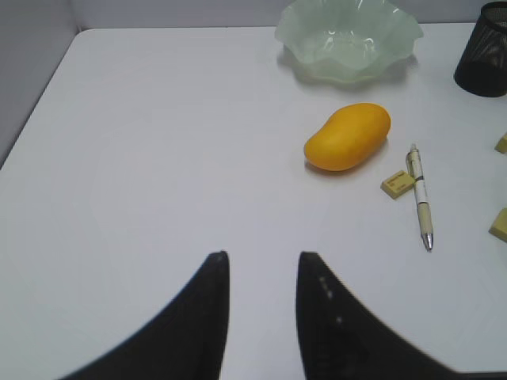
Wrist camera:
Q1. Should a claim that the mango takes up more space than the eraser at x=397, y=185 be corrected?
A1. no

Q2. Relative to the mango, is steering to the right a move toward or away from it?
A2. toward

